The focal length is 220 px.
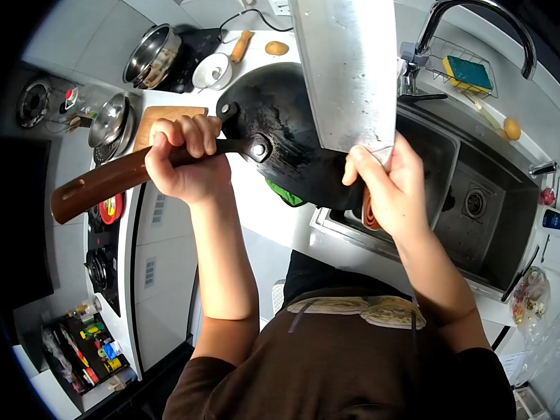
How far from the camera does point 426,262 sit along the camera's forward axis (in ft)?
0.632

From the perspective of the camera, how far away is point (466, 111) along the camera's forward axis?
36.7 centimetres

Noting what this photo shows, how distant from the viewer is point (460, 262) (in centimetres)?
54.4

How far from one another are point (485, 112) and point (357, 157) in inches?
22.28

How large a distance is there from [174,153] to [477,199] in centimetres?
89.5

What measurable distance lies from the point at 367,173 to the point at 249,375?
0.229m

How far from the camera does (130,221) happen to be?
77.5 cm

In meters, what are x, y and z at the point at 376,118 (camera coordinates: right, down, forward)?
(0.078, -0.077, 0.155)

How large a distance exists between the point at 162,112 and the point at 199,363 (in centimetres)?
75.8

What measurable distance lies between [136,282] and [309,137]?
120.1 cm

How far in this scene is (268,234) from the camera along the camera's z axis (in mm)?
564

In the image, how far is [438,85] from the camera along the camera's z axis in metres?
0.390

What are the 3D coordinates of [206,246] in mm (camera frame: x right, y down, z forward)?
(-89, 43, 245)

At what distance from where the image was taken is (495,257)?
2.036 feet

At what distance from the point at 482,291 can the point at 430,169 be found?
1.318 feet

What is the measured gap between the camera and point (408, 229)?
176 millimetres

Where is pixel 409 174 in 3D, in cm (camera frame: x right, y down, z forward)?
(11.4, -3.2, 16.5)

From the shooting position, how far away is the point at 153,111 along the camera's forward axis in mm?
658
